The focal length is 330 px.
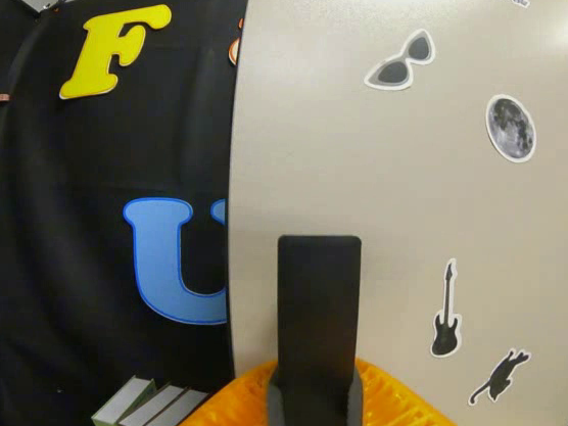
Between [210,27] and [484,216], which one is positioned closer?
[484,216]

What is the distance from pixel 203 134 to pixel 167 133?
0.082 meters

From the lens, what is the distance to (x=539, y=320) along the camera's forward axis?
17.4 centimetres

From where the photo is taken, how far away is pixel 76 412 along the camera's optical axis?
553mm

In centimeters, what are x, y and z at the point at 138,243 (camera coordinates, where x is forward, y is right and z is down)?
(64.3, -30.1, 7.0)

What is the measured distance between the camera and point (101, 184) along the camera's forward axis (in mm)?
660

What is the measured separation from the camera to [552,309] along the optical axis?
17.4cm

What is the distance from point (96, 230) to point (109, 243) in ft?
0.163

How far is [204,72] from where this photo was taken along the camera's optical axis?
0.659 m

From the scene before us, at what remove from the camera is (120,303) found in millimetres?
649

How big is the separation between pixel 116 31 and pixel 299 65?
2.699 feet

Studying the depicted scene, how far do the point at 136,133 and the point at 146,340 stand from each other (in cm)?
51.1

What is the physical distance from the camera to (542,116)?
6.84 inches

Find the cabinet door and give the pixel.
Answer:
(413,176)

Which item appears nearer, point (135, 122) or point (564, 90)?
point (564, 90)

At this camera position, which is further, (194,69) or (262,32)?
(194,69)

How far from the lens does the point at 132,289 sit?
2.121ft

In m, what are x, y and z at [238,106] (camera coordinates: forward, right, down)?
(0.157, -0.023, -0.060)
